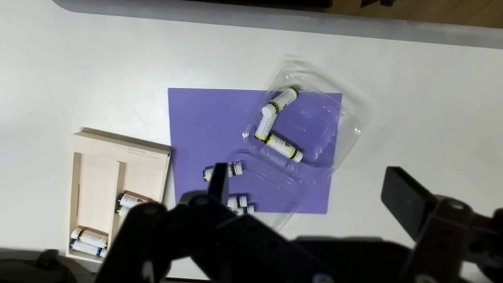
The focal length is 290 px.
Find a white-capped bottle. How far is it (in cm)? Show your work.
Position in the image: (86, 236)
Edges: (72, 232), (107, 242)
Size in the image = sqrt((107 - 72)^2 + (242 - 232)^2) = 36 px
Real size ≈ 7.7 cm
Distance = focal length * real size / size in the image = 290 * 7.7 / 36 = 62.0 cm
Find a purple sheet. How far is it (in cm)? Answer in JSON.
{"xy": [212, 113], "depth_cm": 55.6}
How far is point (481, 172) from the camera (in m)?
0.602
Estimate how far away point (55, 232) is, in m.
0.634
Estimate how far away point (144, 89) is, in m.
0.541
